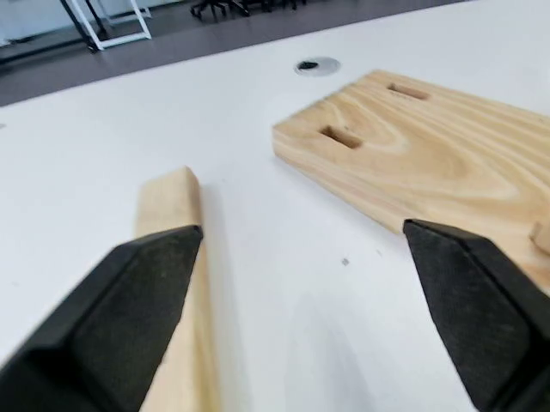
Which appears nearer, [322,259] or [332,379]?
[332,379]

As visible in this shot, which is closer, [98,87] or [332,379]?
[332,379]

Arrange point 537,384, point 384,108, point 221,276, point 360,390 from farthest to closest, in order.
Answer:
point 384,108 → point 221,276 → point 360,390 → point 537,384

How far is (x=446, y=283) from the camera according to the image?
0.073 metres

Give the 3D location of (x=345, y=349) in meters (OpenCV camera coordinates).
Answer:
(0.029, 0.067, 0.134)

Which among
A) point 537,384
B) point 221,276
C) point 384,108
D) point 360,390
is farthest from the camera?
point 384,108

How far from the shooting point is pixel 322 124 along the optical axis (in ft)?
0.761

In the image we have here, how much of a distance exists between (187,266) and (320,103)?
221 millimetres

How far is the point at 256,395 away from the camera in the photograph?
0.124 meters

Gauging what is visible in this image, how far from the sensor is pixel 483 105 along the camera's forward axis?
233mm

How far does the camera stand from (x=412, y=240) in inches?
3.62

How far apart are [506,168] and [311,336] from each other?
6.83 inches

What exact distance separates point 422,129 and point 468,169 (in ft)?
0.179

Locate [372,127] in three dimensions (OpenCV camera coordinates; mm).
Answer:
(72, -78, 222)

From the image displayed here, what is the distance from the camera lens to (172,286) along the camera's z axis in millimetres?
78

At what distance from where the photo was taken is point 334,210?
0.647ft

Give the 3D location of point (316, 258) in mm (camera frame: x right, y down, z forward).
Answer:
(19, 26, 171)

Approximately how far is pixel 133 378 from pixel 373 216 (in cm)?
16.2

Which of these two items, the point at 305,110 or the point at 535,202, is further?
the point at 305,110

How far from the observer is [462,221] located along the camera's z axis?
0.506 ft

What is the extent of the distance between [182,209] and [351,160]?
12.7 centimetres

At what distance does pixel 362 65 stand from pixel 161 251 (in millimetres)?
397

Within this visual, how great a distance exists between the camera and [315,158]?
205 millimetres
